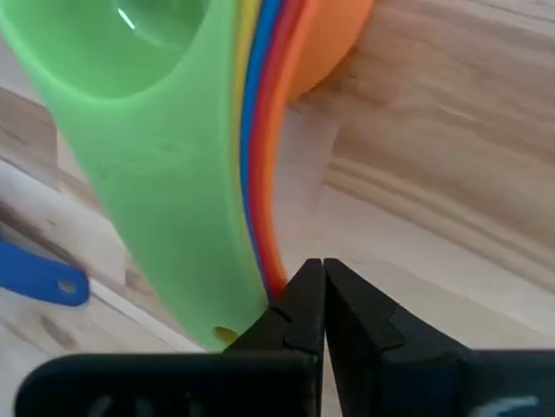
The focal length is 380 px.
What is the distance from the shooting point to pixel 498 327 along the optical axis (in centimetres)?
11.7

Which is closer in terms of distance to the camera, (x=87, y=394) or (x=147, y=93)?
(x=87, y=394)

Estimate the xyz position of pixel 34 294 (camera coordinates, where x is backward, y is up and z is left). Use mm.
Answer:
(-223, -50, 141)

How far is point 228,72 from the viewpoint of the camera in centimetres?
6.1

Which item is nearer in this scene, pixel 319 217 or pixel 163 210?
pixel 163 210

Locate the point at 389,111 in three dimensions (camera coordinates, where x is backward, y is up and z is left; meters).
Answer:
(-0.113, 0.029, -0.034)

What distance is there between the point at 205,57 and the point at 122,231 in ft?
0.16

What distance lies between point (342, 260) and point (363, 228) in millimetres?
15

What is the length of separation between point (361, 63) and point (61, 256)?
0.659 ft

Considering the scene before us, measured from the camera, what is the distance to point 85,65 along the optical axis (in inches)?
3.27

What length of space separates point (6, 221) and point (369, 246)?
0.23 m

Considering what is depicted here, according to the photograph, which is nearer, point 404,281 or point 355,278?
point 355,278

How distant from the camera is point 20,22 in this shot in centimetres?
8.1

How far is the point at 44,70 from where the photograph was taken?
0.08 m

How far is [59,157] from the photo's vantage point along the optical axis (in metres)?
0.19

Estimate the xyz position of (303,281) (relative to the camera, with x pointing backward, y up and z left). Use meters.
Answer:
(-0.087, -0.017, -0.006)

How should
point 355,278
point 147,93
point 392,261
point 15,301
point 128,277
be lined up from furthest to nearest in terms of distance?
1. point 15,301
2. point 128,277
3. point 392,261
4. point 355,278
5. point 147,93

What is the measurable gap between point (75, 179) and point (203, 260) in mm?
141

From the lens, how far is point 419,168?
11.3cm

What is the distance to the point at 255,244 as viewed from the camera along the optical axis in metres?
0.08

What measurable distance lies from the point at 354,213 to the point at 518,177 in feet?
0.16

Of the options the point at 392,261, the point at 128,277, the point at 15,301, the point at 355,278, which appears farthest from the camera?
the point at 15,301

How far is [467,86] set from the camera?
101 millimetres
